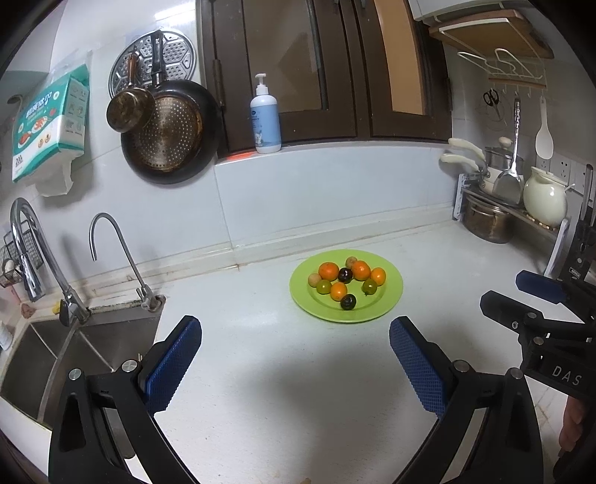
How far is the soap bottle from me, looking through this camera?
around 41.8 centimetres
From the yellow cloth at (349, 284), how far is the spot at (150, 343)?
no yellow cloth visible
